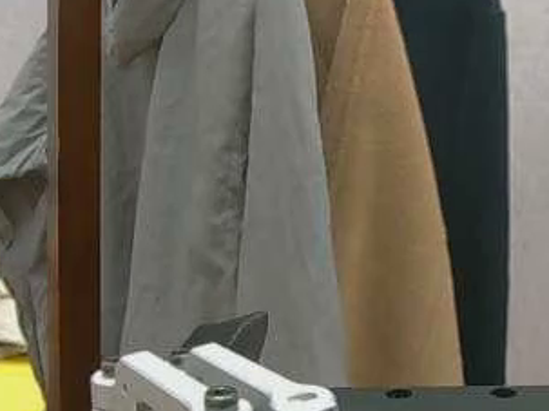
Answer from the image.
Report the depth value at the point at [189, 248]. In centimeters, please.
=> 56.1 centimeters
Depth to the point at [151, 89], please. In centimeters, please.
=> 62.8 centimeters
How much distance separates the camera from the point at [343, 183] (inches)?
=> 20.4 inches
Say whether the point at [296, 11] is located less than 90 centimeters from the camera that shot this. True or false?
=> true
